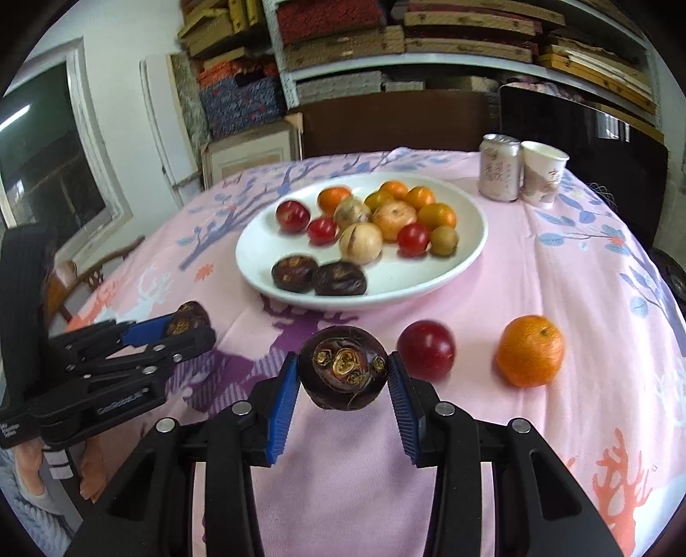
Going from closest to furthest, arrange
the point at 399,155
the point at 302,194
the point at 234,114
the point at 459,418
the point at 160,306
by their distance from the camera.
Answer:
the point at 459,418
the point at 160,306
the point at 302,194
the point at 399,155
the point at 234,114

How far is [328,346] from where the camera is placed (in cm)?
11.1

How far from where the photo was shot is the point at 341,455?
5.17 inches

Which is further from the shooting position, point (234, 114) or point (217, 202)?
point (234, 114)

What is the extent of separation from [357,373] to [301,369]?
0.080ft

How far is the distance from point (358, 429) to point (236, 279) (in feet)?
0.663

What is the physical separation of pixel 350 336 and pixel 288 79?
1.316m

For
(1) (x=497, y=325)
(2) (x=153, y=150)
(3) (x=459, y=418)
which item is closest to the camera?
(3) (x=459, y=418)

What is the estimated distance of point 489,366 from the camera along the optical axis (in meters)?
0.155

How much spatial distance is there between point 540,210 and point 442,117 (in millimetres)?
833

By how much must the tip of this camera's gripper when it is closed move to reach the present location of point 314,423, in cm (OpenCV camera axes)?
(-2.0, 4.5, 2.0)

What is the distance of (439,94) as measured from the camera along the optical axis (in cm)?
78.8

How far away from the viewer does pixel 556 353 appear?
0.115 m

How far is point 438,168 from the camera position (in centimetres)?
42.2

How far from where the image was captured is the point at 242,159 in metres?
1.165

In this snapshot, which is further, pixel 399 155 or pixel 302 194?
pixel 399 155

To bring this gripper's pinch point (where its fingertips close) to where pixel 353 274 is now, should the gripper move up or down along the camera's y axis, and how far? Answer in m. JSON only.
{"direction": "up", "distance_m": 0.050}

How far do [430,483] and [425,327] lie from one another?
9.2cm

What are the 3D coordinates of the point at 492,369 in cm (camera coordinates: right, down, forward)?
(9.9, 5.2, 15.2)

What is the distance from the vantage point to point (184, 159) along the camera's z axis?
1.162 meters

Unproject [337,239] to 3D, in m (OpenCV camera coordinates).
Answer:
(-0.008, -0.057, 0.281)

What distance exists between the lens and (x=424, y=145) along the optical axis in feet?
3.096

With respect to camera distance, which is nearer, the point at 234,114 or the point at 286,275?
the point at 286,275

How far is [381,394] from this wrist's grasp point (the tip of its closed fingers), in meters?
0.045

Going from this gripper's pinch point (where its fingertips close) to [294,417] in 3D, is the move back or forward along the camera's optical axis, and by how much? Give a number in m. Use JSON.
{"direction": "forward", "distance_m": 0.025}

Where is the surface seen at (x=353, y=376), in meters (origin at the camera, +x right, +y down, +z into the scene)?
(0.004, 0.034, 0.104)

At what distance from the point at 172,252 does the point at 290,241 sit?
22.7 cm
